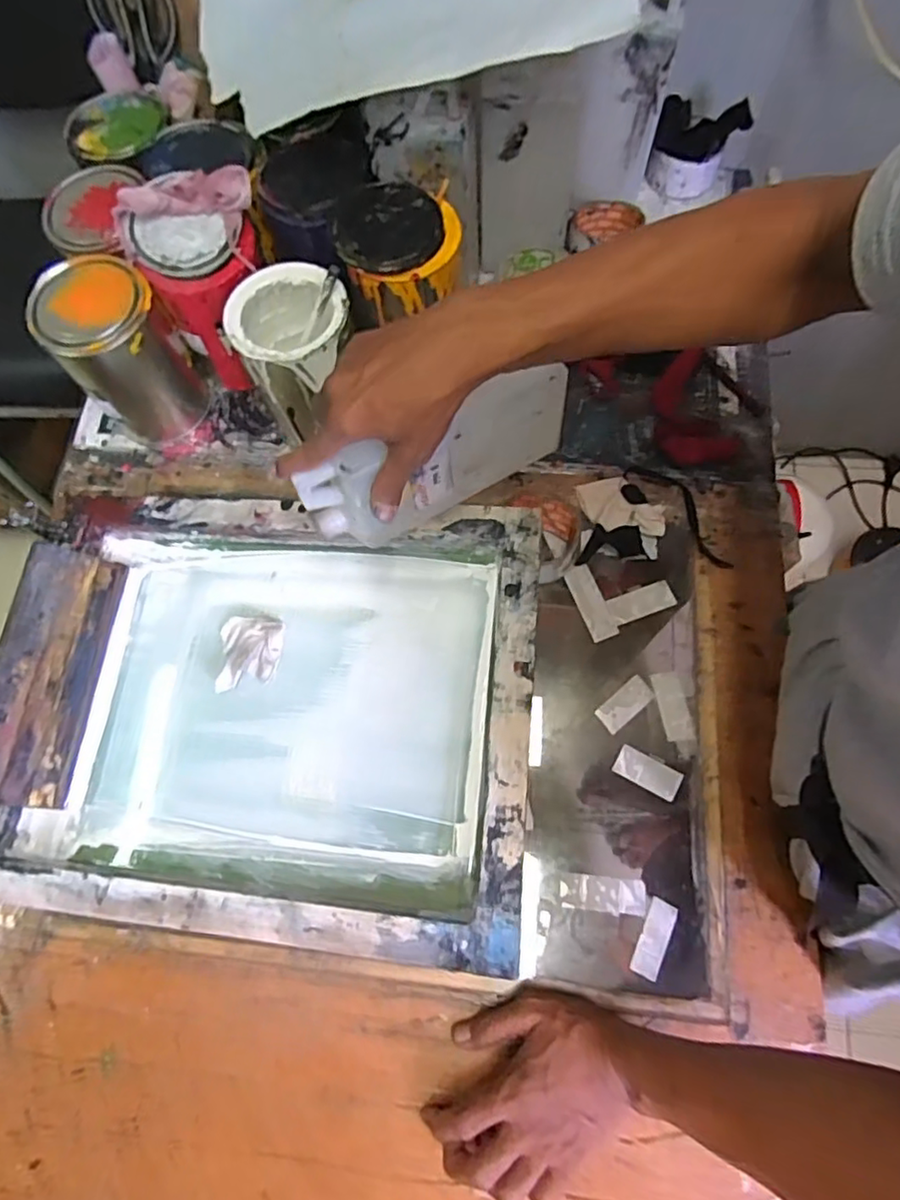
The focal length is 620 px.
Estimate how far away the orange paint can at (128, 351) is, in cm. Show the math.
Opposite edges: (46, 269), (199, 426)
Physical size ≈ 22.4 cm
Size in the image = √((199 - 46)² + (426 - 269)²) = 219 px
Depth = focal length × physical size / size in the image = 620 × 22.4 / 219 = 63.4 cm
